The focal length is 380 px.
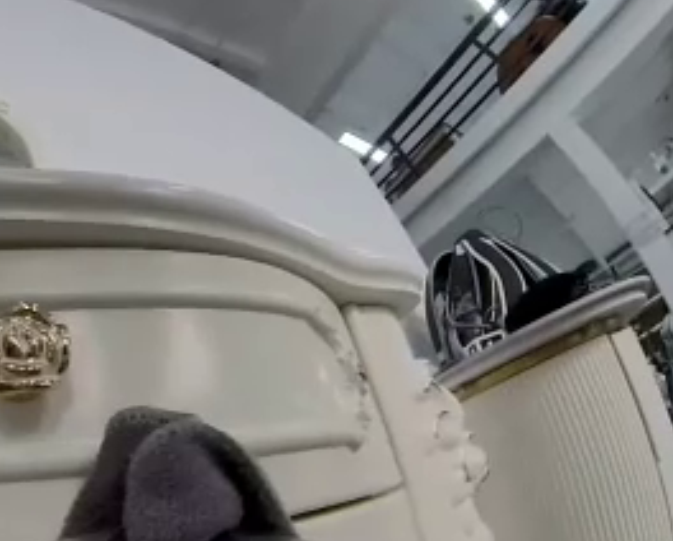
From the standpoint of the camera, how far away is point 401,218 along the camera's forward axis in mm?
3971

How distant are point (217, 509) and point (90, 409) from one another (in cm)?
5.4

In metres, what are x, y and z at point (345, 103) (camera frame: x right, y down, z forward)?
(0.198, -2.081, 5.012)

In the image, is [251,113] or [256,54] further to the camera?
[256,54]

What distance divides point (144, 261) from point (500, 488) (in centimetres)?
75.1

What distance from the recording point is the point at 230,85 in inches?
63.40

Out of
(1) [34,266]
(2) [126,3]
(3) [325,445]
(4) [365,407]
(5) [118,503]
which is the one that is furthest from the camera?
(2) [126,3]

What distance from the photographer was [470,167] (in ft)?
11.760

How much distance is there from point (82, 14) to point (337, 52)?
12.140 ft

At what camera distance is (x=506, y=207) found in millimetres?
3827

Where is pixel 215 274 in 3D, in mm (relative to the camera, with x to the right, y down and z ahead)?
(-52, 1, 165)

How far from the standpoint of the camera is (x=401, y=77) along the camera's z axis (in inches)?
180.79

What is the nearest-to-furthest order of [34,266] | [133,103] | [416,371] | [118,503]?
[118,503]
[34,266]
[416,371]
[133,103]

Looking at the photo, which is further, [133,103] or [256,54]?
[256,54]

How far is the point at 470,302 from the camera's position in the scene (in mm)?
1033

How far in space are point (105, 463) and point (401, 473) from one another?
0.600ft

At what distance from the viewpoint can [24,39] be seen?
2.865 feet

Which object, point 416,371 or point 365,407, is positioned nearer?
point 365,407

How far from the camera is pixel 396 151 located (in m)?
4.356

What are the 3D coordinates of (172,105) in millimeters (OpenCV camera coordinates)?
(-474, -541, 1127)

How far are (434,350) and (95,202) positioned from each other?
1202 millimetres

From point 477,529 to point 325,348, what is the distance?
160mm

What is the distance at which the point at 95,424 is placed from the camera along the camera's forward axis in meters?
0.096
